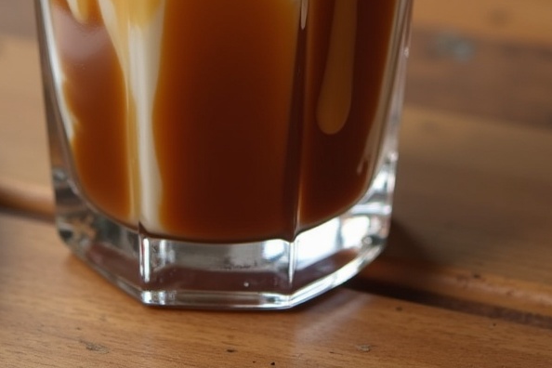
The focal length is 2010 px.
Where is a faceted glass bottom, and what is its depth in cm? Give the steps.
Position in the image: (229, 261)
Endpoints: (74, 253), (380, 250)
Size in the image = sqrt((380 - 74)^2 + (253 - 250)^2) = 306 px
Physical size ≈ 5.9 cm
Distance from the camera = focal length * physical size / size in the image = 2010 * 5.9 / 306 = 38.8 cm
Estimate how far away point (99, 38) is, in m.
0.386
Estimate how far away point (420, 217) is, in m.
0.414
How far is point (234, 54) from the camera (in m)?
0.376
